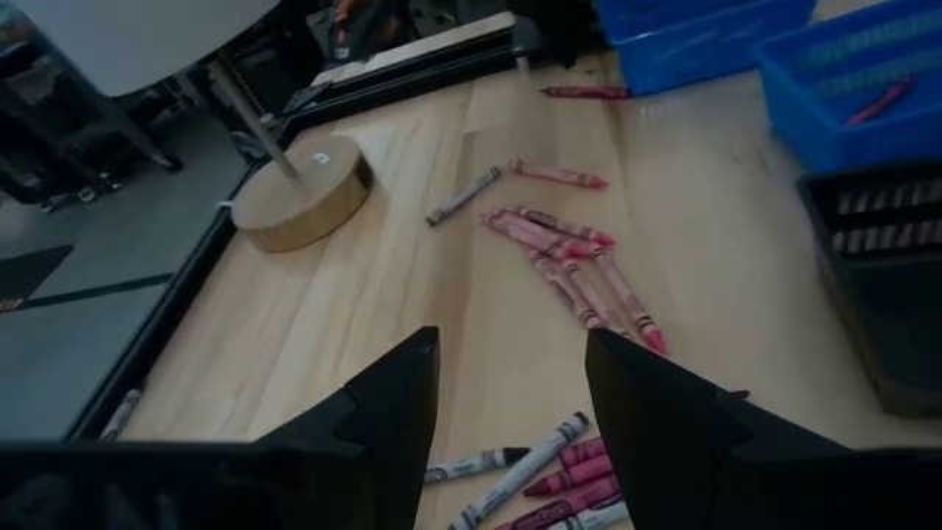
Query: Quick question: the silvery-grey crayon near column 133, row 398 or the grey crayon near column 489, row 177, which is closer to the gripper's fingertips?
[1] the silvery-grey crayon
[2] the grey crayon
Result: 2
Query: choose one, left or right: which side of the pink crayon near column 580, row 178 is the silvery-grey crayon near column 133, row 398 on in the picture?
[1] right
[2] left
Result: 2
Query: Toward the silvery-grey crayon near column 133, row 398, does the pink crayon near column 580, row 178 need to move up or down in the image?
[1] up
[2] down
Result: 2
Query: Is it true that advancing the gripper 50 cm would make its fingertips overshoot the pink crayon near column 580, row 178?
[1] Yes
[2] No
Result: 1
